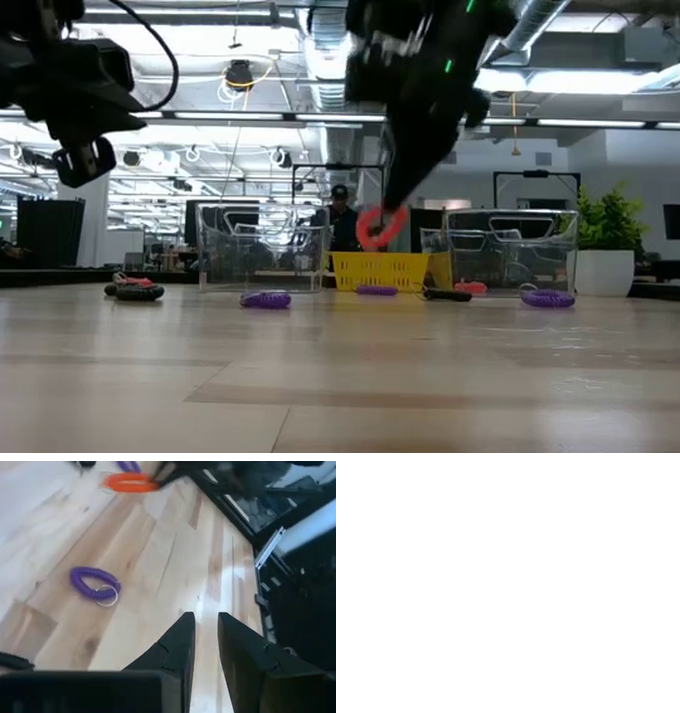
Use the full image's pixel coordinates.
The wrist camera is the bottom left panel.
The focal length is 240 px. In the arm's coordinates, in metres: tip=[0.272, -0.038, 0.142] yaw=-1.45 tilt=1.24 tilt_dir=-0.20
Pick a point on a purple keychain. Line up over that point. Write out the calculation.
Purple keychain: at (94, 585)
Spot straight below the gripper: (64, 707)
Error right in the image: about -0.013 m (measured in the arm's xy plane; from this camera angle, the point appears right of the landing spot)
Error up in the image: about 0.125 m
Image right, in the arm's axes = (cos(yaw), sin(yaw)) = (cos(-1.45), sin(-1.45)) = (0.121, -0.993)
Image up, in the arm's axes = (-sin(yaw), cos(yaw)) = (0.993, 0.121)
Move = error right * image right + error up * image up = -0.013 * (0.121, -0.993) + 0.125 * (0.993, 0.121) = (0.123, 0.028) m
Target = tip + move = (0.272, -0.038) + (0.123, 0.028) = (0.395, -0.010) m
Length of the move = sqrt(0.123^2 + 0.028^2) = 0.126 m
Lined up already (within 0.02 m)? 0.126 >= 0.02, so no
